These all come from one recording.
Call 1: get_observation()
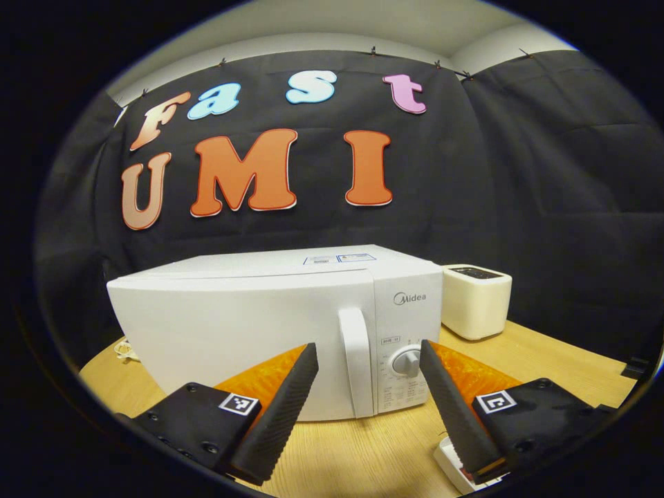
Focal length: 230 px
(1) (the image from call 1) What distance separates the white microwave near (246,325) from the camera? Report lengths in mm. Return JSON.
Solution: {"answer_mm": 185}
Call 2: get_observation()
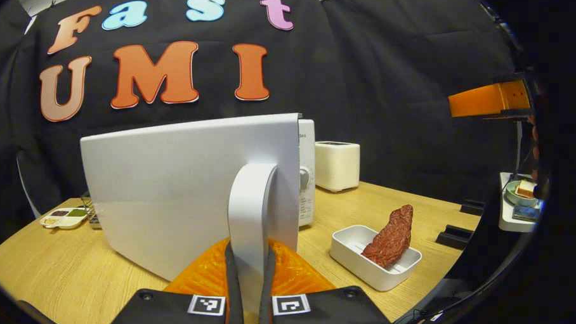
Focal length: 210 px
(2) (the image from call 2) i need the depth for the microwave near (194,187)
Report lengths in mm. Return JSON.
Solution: {"answer_mm": 135}
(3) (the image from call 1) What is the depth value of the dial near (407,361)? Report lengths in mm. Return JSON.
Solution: {"answer_mm": 191}
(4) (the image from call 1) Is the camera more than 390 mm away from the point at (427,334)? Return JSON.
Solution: {"answer": false}
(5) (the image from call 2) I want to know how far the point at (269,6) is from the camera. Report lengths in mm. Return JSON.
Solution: {"answer_mm": 825}
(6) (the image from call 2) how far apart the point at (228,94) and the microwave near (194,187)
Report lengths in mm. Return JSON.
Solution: {"answer_mm": 763}
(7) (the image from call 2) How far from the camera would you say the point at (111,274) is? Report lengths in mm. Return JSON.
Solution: {"answer_mm": 182}
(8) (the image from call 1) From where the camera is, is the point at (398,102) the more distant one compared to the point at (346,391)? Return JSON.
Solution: {"answer": true}
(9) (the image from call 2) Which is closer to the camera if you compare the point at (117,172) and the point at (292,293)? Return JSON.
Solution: {"answer": "point at (292,293)"}
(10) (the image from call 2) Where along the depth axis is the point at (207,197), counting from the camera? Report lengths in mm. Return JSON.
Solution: {"answer_mm": 134}
